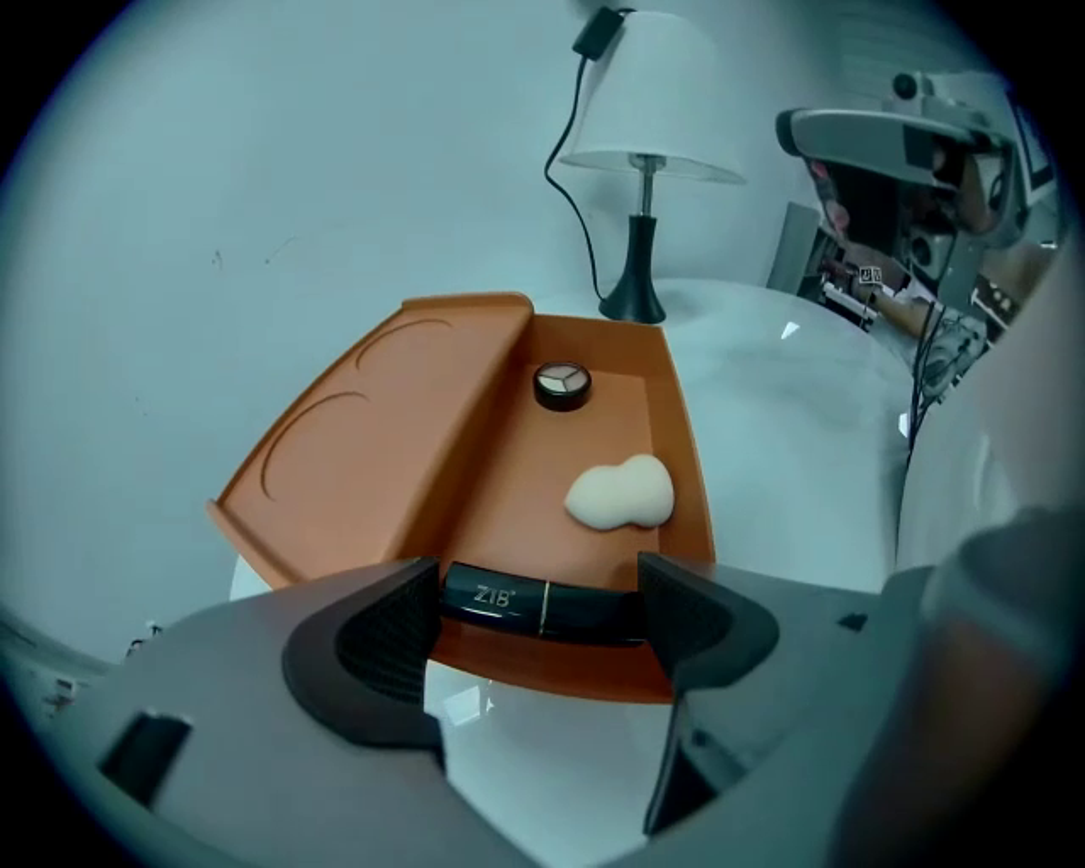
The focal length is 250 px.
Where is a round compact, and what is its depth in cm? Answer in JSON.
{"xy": [563, 383], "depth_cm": 21.0}
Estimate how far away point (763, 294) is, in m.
0.433
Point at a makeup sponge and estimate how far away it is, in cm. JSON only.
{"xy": [634, 492], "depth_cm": 13.6}
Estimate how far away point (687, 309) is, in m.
0.357
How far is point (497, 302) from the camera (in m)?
0.214
